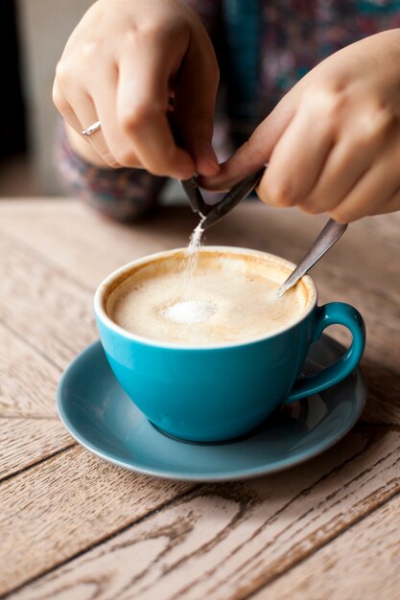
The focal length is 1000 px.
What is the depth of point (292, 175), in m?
0.466
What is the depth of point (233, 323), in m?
0.491
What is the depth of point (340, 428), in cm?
46.8
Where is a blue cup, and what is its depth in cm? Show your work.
Location: (224, 367)
Edges: (113, 371), (361, 356)
Apparent size = √((361 − 113)² + (371 − 356)²) = 248 px
True size ≈ 11.7 cm
Distance from the camera = focal length × true size / apparent size = 1000 × 11.7 / 248 = 47.2 cm
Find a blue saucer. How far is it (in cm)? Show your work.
Location: (203, 462)
Edges: (62, 422), (350, 427)
Apparent size = √((350 − 62)² + (427 − 422)²) = 288 px
True size ≈ 14.0 cm
Distance from the camera = focal length × true size / apparent size = 1000 × 14.0 / 288 = 48.6 cm
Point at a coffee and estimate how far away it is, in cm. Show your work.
Location: (207, 298)
Edges: (105, 304), (313, 296)
Apparent size = √((313 − 105)² + (304 − 296)²) = 208 px
True size ≈ 10.7 cm
Distance from the camera = focal length × true size / apparent size = 1000 × 10.7 / 208 = 51.4 cm
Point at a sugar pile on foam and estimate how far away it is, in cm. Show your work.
Location: (190, 311)
Edges: (164, 313), (215, 310)
Apparent size = √((215 − 164)² + (313 − 310)²) = 51 px
True size ≈ 2.6 cm
Distance from the camera = focal length × true size / apparent size = 1000 × 2.6 / 51 = 51.0 cm
